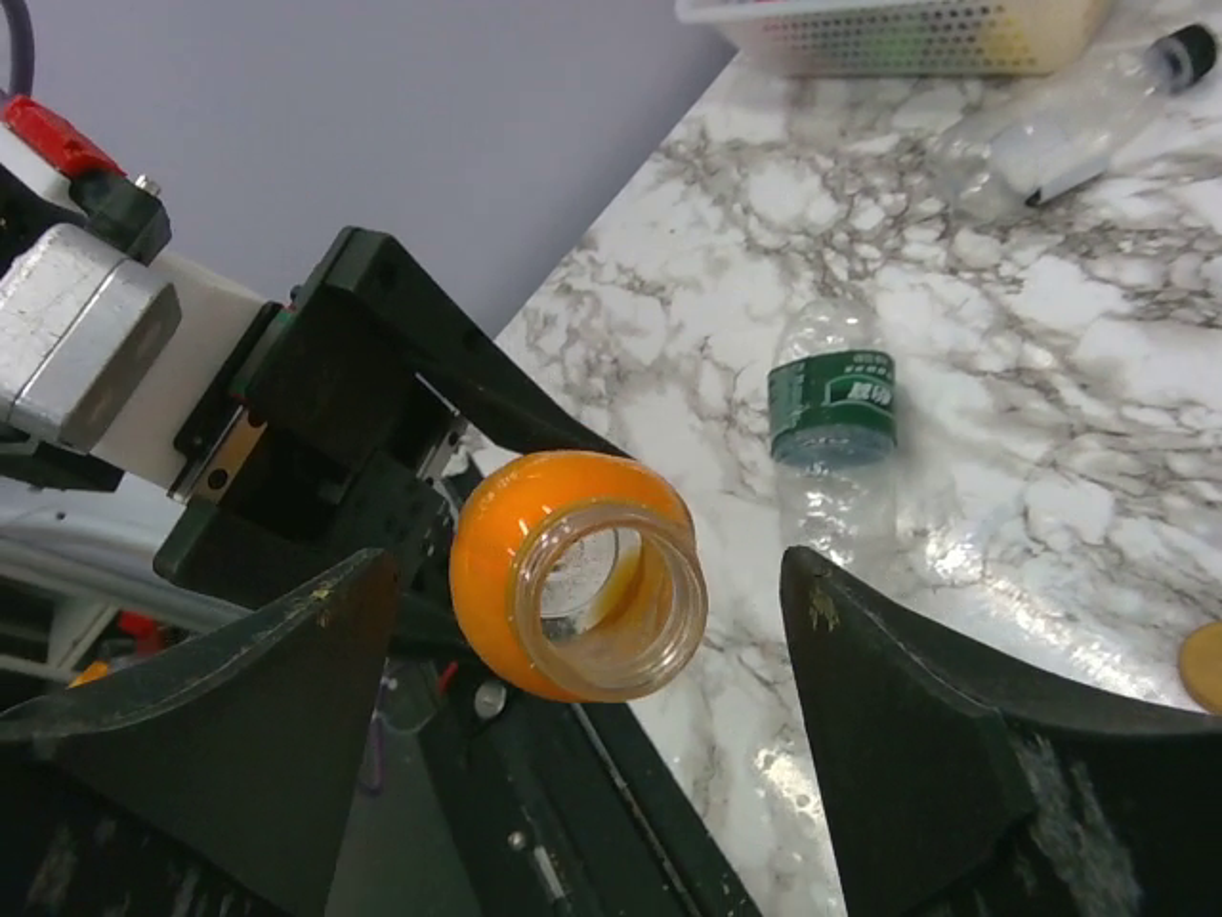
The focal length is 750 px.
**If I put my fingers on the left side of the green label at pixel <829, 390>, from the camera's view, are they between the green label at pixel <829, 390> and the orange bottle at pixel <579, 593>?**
yes

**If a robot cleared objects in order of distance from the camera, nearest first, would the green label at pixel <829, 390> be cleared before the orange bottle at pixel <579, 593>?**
no

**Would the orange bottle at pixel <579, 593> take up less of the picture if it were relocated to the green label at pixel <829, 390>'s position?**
yes

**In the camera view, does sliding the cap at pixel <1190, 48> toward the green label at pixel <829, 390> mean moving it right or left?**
left

